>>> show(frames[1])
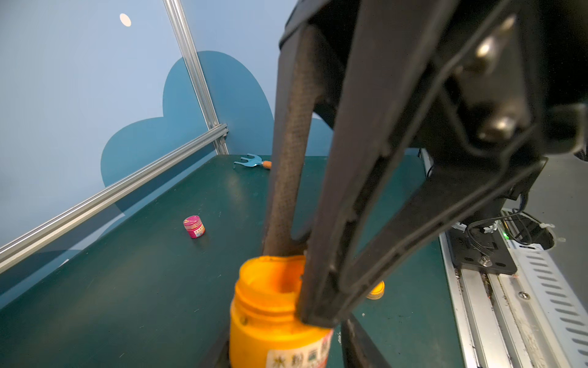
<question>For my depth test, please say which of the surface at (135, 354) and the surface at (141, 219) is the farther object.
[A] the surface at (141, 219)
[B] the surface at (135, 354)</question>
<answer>A</answer>
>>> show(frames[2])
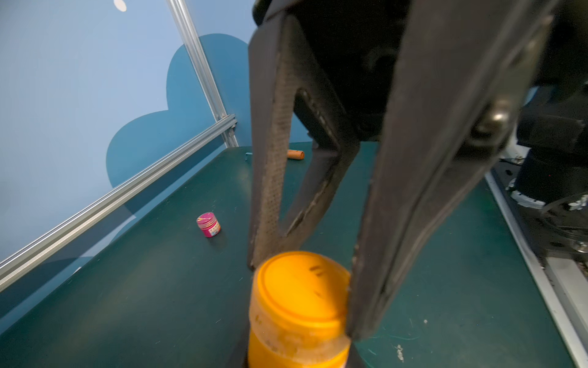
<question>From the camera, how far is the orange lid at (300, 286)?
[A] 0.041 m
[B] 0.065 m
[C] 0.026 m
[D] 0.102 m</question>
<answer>B</answer>
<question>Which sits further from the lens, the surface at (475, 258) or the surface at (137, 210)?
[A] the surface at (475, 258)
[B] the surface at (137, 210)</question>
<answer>B</answer>
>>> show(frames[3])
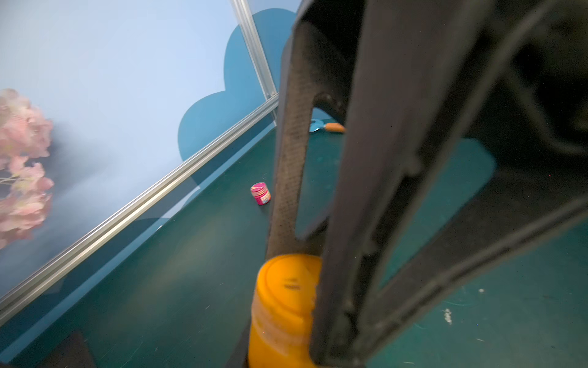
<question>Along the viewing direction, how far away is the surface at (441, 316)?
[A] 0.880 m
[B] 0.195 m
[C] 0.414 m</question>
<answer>B</answer>
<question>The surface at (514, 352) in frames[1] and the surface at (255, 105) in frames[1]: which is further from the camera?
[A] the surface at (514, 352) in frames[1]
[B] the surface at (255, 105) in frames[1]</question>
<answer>B</answer>
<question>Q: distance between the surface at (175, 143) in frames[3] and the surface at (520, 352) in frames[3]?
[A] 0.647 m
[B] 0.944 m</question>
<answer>A</answer>
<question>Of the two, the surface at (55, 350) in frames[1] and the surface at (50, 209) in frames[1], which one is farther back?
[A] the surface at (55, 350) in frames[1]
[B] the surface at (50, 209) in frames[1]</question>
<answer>B</answer>
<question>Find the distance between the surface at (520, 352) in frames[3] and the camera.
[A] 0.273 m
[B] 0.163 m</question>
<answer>B</answer>
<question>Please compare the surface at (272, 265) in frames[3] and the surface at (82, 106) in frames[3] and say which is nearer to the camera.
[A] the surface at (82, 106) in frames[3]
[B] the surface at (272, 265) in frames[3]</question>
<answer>B</answer>
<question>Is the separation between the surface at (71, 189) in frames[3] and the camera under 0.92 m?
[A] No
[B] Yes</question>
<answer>B</answer>
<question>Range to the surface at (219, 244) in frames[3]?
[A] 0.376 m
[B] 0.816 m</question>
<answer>A</answer>
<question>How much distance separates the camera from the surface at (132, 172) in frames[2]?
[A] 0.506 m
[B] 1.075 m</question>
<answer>A</answer>
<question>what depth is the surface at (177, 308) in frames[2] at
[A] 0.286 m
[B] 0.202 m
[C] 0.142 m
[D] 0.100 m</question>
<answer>A</answer>
